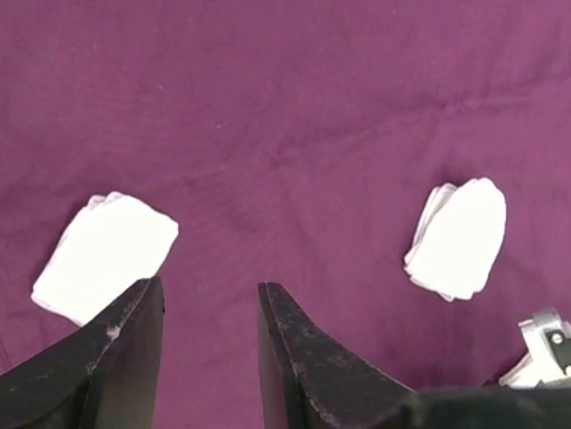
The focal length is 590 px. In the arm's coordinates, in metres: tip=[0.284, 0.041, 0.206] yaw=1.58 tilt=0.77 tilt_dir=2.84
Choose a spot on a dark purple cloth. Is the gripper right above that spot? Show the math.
Dark purple cloth: pixel (265, 44)
Where the gripper would land: (123, 204)
Error right in the picture ≈ 0.083 m
Error up in the picture ≈ 0.088 m
Picture right, in the arm's axes = (cos(yaw), sin(yaw)) = (cos(1.58), sin(1.58)) = (-0.009, 1.000)
Picture up, in the arm's axes = (-sin(yaw), cos(yaw)) = (-1.000, -0.009)
Move = error right * picture right + error up * picture up = 0.083 * (-0.009, 1.000) + 0.088 * (-1.000, -0.009) = (-0.089, 0.082) m
Target = tip + move = (0.284, 0.041) + (-0.089, 0.082) = (0.195, 0.123) m
Distance to move = sqrt((-0.089)^2 + 0.082^2) = 0.121 m
Lined up (within 0.02 m)? 0.121 >= 0.02, so no
